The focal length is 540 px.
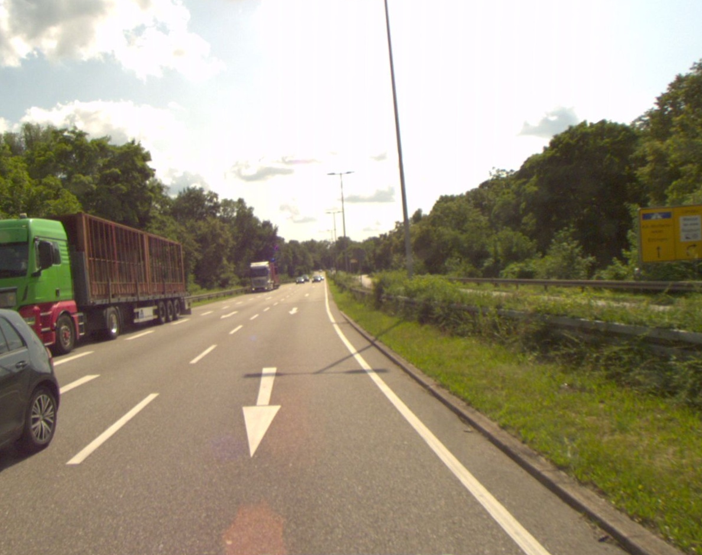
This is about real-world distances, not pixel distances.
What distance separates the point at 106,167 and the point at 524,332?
4176 cm

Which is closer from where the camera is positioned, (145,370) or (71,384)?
(71,384)

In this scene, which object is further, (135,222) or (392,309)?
(135,222)

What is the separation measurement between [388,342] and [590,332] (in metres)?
5.40

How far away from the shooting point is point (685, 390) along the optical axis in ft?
18.3

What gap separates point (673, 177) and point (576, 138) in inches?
753

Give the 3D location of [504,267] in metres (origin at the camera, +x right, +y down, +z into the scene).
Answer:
(13.35, -0.82, 51.88)

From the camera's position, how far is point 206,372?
32.3 feet

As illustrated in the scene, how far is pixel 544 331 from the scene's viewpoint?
334 inches

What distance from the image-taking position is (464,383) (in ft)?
25.1

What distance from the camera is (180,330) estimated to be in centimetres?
1931

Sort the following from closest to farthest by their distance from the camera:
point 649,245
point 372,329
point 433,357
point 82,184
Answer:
point 433,357, point 372,329, point 649,245, point 82,184

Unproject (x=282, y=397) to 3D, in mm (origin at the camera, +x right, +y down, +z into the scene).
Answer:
(-1043, 1734, 7702)

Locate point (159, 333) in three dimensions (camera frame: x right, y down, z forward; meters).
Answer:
(-7.00, 2.03, 18.51)

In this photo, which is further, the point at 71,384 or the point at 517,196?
the point at 517,196

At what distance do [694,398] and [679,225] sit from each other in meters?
21.5

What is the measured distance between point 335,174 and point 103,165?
62.5ft

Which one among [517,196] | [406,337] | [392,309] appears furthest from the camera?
[517,196]

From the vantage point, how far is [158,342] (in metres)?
15.3

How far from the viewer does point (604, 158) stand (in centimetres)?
6530

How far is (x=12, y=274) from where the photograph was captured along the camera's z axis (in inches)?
444

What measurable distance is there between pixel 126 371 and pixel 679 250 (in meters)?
22.7

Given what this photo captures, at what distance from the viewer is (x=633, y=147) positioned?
200ft
